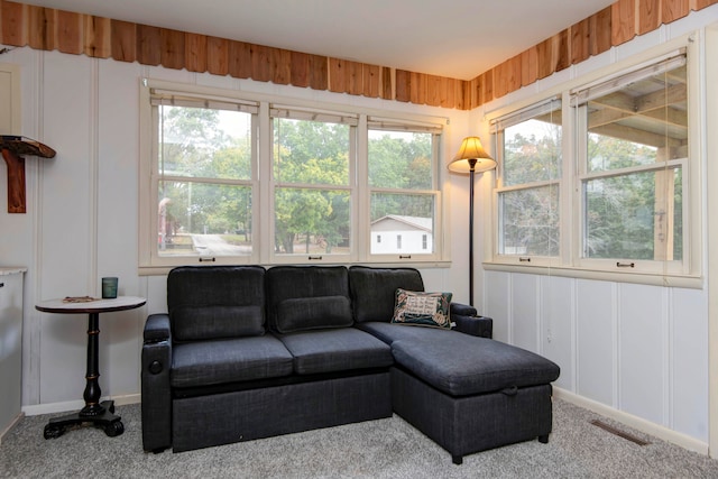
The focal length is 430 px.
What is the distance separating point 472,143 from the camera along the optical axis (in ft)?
12.3

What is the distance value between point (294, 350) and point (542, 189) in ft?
7.69

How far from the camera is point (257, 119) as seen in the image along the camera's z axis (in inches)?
136

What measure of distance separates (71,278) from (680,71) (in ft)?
13.4

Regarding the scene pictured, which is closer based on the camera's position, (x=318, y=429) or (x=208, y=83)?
(x=318, y=429)

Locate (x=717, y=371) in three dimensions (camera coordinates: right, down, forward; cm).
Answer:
(191, 70, 226)

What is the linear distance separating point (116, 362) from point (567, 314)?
10.8ft

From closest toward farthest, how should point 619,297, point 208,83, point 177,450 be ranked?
point 177,450 < point 619,297 < point 208,83

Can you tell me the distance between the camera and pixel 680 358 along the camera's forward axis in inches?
95.5

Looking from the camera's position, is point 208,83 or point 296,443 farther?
point 208,83

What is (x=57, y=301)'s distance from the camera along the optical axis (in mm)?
2619

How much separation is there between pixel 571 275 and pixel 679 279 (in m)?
0.73

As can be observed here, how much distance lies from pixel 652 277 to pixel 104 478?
3.17 meters

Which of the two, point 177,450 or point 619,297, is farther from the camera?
point 619,297

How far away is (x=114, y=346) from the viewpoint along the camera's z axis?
3.02m

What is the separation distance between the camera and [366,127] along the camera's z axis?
12.5 feet

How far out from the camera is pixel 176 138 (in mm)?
3248

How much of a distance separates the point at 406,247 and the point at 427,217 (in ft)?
1.27

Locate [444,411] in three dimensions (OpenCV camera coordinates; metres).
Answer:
(0.45, 0.90, 2.24)

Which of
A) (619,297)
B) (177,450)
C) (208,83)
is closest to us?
(177,450)

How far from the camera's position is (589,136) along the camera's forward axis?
3088 mm

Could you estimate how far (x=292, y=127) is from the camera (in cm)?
358

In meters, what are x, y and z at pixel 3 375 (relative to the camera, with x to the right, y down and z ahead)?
(-2.07, 0.79, 2.48)
